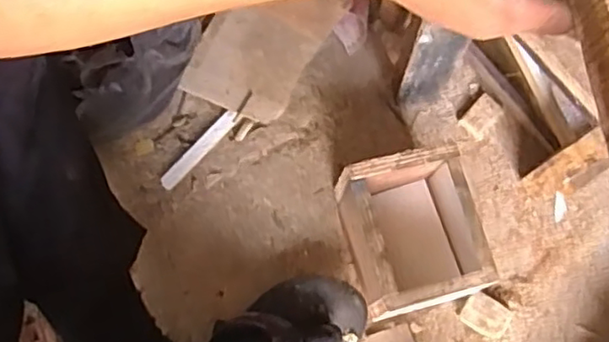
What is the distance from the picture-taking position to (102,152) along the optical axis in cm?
79.1

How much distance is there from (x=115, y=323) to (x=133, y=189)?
0.709 ft

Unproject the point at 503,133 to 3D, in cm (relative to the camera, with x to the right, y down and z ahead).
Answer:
(25.3, -4.8, 82.5)

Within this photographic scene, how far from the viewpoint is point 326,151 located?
2.648 ft

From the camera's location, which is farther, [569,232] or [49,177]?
[569,232]

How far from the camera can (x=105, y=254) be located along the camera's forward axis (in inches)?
24.03

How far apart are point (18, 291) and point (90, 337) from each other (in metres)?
0.078

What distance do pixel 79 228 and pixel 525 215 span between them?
0.517m

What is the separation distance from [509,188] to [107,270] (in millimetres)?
489

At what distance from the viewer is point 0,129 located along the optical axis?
1.779 ft

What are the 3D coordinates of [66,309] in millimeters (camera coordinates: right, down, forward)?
(-221, 129, 601)

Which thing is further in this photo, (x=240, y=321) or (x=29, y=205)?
(x=240, y=321)

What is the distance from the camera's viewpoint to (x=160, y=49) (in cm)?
65.5

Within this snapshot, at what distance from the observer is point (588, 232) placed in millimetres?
790

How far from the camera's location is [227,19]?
834mm

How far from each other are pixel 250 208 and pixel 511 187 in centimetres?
32.5

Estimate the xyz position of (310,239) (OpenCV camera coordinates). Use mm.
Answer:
(8, 82, 773)

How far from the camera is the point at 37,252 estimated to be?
58.8 cm

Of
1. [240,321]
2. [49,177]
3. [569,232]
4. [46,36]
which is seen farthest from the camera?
[569,232]

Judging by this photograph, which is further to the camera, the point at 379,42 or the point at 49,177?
the point at 379,42

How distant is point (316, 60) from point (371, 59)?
0.238 feet

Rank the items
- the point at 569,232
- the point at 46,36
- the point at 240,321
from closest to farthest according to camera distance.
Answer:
the point at 46,36 → the point at 240,321 → the point at 569,232

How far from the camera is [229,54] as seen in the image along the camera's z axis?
0.818 m
